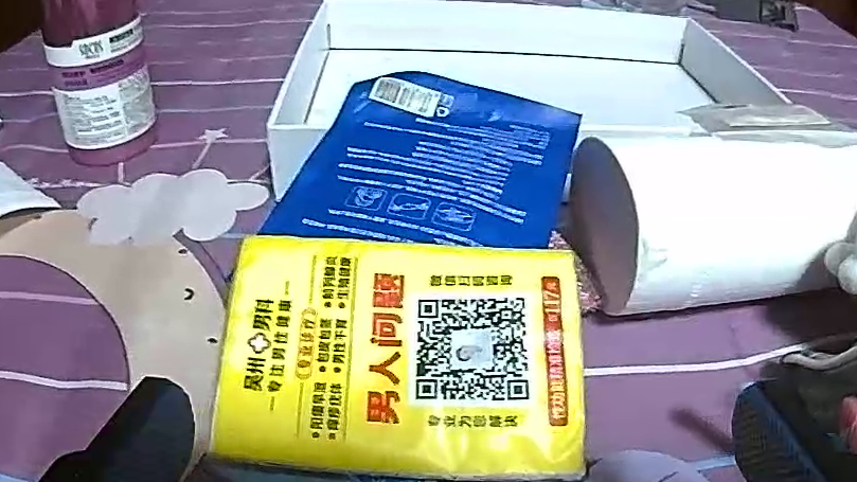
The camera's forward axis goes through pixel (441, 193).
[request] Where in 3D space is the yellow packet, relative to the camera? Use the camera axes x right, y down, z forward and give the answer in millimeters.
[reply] (-11, 46, 174)
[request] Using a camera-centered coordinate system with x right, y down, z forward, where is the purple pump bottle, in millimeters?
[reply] (-182, -92, 272)
